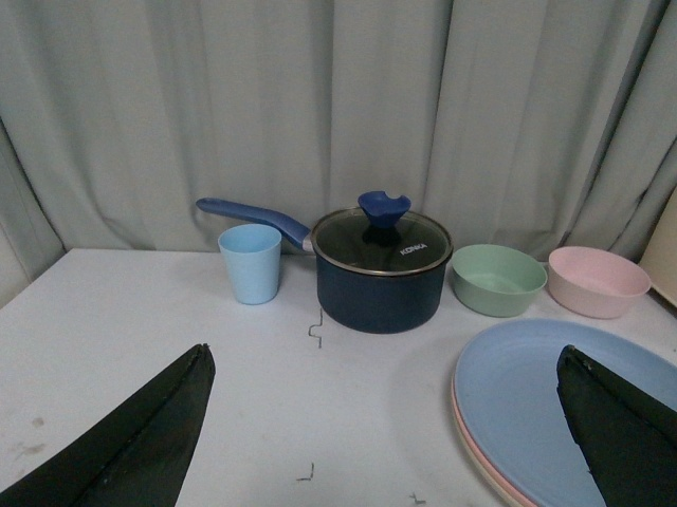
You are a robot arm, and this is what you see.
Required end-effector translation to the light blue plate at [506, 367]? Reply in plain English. Should be 169 millimetres to the right, 251 millimetres down and 250 millimetres forward.
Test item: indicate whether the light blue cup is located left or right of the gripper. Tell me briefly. It's left for the light blue cup.
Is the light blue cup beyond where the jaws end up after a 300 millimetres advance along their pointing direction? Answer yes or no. yes
